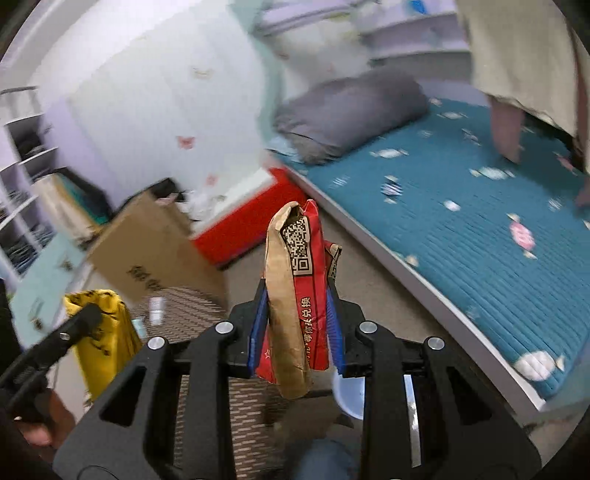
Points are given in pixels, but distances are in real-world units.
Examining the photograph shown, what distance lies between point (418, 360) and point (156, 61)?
6.123 feet

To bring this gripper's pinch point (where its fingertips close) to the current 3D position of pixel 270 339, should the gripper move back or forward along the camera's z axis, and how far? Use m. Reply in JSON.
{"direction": "back", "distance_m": 0.023}

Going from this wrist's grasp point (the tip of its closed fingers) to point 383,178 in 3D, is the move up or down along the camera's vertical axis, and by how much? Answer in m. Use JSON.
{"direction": "up", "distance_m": 0.236}

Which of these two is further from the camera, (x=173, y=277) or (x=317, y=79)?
(x=317, y=79)

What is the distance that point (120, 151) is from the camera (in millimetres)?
1238

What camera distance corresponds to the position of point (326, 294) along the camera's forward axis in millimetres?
110

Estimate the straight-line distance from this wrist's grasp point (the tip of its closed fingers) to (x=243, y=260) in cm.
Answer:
154.6

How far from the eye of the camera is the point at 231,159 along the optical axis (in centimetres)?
160.3

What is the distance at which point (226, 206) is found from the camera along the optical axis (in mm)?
1457

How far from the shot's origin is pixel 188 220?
1439 mm

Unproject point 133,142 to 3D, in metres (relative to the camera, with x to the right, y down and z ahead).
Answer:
(-1.181, -0.621, 1.256)

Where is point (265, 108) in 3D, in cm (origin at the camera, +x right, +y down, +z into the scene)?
(-22.2, -87.0, 149.4)

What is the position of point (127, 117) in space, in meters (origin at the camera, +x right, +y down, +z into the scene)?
(-1.209, -0.788, 1.155)

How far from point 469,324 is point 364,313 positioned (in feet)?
1.990

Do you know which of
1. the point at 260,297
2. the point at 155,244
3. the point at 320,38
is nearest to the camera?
the point at 260,297

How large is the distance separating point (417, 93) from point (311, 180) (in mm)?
854

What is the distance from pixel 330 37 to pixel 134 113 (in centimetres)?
160.4

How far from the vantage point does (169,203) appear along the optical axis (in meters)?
1.300

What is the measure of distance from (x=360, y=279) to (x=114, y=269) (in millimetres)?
1305

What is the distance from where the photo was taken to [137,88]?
1082 mm

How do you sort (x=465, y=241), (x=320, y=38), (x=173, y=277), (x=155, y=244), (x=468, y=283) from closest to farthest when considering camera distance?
(x=468, y=283) < (x=465, y=241) < (x=155, y=244) < (x=173, y=277) < (x=320, y=38)

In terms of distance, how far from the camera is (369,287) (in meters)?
1.021

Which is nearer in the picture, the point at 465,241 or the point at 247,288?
the point at 465,241

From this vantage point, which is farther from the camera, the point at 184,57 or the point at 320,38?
the point at 320,38

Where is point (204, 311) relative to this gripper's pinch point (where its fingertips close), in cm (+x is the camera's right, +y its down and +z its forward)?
(-15.1, 10.0, 20.2)

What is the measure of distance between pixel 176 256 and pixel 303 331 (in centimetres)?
115.7

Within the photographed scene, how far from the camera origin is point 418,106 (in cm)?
106.5
